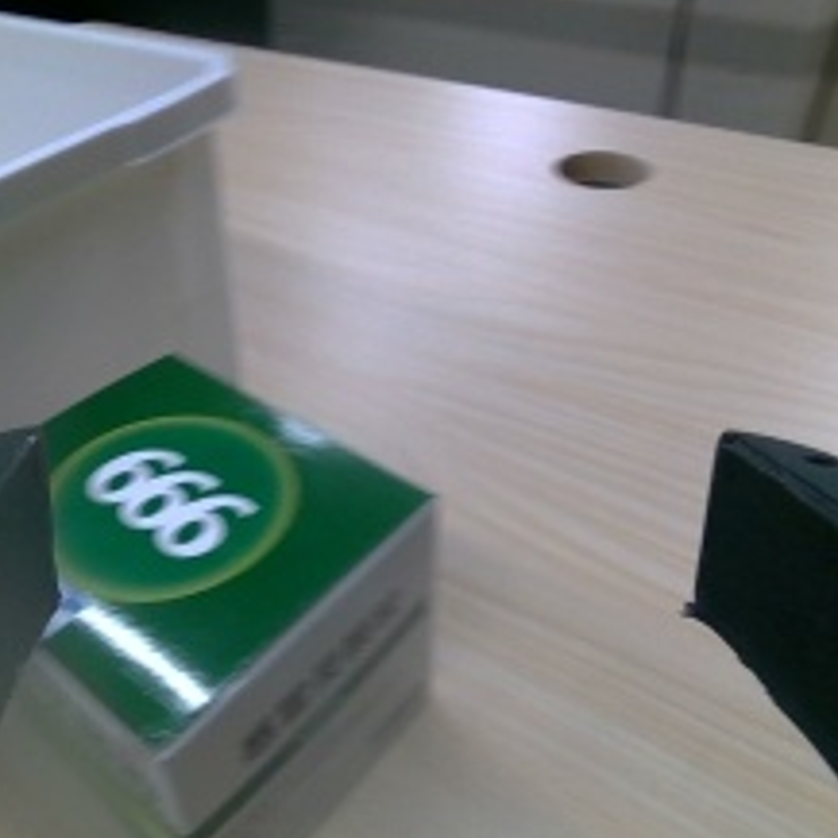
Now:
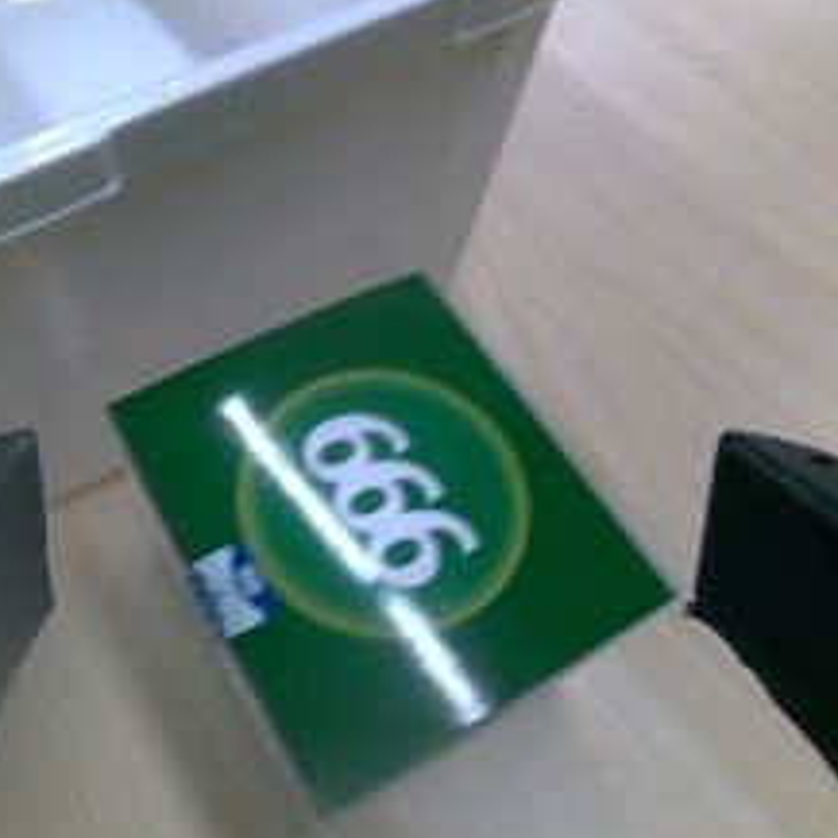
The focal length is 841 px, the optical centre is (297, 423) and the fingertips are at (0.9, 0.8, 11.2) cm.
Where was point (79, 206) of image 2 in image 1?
out of view
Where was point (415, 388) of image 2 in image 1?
[181, 423]
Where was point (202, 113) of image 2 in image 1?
out of view
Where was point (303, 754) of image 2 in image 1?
[131, 714]
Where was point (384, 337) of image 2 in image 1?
[148, 399]
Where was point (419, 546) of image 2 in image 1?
[203, 523]
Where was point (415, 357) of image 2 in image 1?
[178, 404]
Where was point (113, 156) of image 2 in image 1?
out of view
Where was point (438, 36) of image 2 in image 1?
[117, 164]
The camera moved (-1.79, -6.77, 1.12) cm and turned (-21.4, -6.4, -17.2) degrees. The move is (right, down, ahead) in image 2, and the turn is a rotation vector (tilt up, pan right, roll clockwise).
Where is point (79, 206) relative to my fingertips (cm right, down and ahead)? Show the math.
Match in image 1: out of view, so can't triangulate
Depth by eye ≈ 13.8 cm
Right of the camera = (x - centre x) × depth / focal length = (79 - 297) × 13.8 / 841 = -3.6 cm
Down from the camera = (y - centre y) × depth / focal length = (206 - 423) × 13.8 / 841 = -3.6 cm
From the fingertips = (right, down, depth) - fingertips = (-3.6, -3.6, 13.8) - (0.9, 0.8, 11.2) = (-4.5, -4.4, 2.6) cm
If I closed now, would that point be between the fingertips? no
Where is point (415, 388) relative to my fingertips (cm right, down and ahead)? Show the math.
Match in image 1: (181, 423)
Lens distortion: small
Corrected for the turn = (181, 423) rotated by (21.4, 6.4, 17.2) degrees = (325, 76)
Shift in y = 76 - 388 = -312 px
Pixels from centre = 76 - 423 = -347 px
Depth = (focal length × move down - pixels from centre × move ahead) / shift = (841 × (-6.77) - (-347) × 1.12) / (-312) = (-5693.57 - (-388.64)) / (-312) = -5304.93 / (-312) = 17.0 cm
Right of the camera = (x - centre x) × depth / focal length = (415 - 297) × 17.0 / 841 = 2.4 cm
Down from the camera = (y - centre y) × depth / focal length = (388 - 423) × 17.0 / 841 = -0.7 cm
From the fingertips = (right, down, depth) - fingertips = (2.4, -0.7, 17.0) - (0.9, 0.8, 11.2) = (1.5, -1.5, 5.8) cm
If I closed now, would that point be between the fingertips? no
